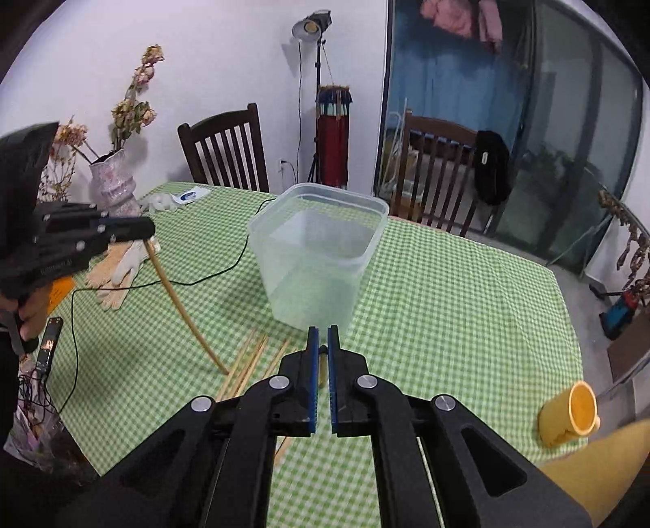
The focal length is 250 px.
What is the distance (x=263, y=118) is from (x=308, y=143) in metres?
0.503

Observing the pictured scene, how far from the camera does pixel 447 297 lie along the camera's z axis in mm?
430

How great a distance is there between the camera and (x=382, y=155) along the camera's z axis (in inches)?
79.57

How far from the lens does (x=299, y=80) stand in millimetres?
1388

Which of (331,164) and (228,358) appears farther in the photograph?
(331,164)

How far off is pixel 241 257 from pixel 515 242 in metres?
2.340

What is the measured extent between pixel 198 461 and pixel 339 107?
68.00 inches

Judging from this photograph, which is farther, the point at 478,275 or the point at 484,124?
the point at 484,124

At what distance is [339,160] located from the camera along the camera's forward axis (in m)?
1.655

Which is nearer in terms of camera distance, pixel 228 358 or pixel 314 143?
pixel 228 358

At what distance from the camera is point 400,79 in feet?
7.137

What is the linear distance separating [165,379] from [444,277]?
54.0cm

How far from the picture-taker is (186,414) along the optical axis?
0.193ft

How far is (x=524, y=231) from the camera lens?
173.0 centimetres

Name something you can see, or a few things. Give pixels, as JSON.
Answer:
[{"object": "yellow cup", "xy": [571, 414]}, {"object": "black cable", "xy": [191, 284]}, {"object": "vase", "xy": [112, 183]}]

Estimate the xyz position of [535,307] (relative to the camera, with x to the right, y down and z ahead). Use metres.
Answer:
(0.471, 0.085, 0.400)

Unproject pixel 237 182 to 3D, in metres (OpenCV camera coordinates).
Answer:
(-0.367, -0.370, 0.991)

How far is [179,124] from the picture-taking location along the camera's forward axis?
782 millimetres
